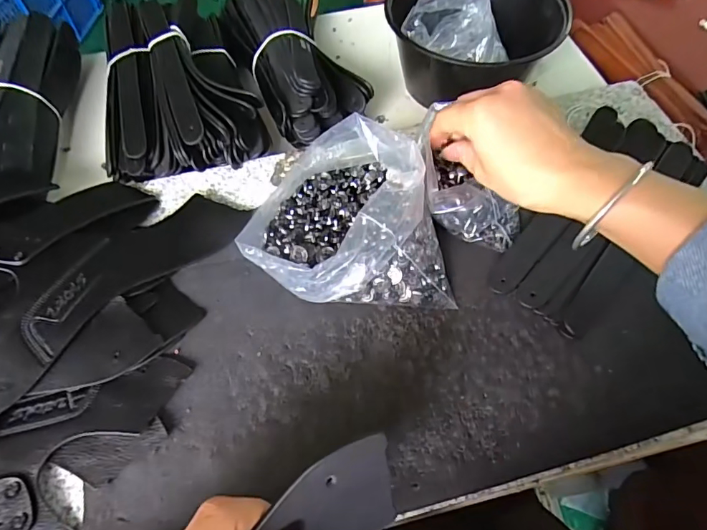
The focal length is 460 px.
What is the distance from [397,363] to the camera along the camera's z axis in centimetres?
30.1

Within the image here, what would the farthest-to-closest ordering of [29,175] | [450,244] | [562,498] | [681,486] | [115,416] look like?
[562,498] → [681,486] → [29,175] → [450,244] → [115,416]

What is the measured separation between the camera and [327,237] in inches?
12.33

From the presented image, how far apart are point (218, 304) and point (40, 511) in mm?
155

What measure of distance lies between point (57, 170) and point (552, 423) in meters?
0.459

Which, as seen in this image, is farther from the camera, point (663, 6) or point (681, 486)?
point (663, 6)

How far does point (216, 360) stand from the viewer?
1.006 ft

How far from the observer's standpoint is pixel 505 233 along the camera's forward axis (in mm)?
339

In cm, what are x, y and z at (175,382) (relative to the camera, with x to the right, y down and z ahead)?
(-11.5, 7.6, 29.6)

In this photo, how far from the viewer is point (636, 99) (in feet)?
1.392

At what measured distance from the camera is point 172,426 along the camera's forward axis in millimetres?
284

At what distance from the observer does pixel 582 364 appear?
0.300 m

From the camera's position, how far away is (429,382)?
296 millimetres

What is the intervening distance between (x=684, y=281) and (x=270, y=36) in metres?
0.396

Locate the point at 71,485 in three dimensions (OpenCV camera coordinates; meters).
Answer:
(-0.171, 0.133, 0.277)

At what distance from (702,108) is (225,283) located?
520 millimetres

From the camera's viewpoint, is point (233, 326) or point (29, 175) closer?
point (233, 326)

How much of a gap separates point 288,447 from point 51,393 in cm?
15.8

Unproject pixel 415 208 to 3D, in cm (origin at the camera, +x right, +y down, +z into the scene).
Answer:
(4.2, -3.8, 30.5)

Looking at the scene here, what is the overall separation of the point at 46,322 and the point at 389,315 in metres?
0.228

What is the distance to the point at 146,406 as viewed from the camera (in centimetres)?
28.6

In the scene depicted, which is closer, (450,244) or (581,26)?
(450,244)

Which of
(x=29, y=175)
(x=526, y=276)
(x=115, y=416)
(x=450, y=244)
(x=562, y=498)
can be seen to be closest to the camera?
(x=115, y=416)
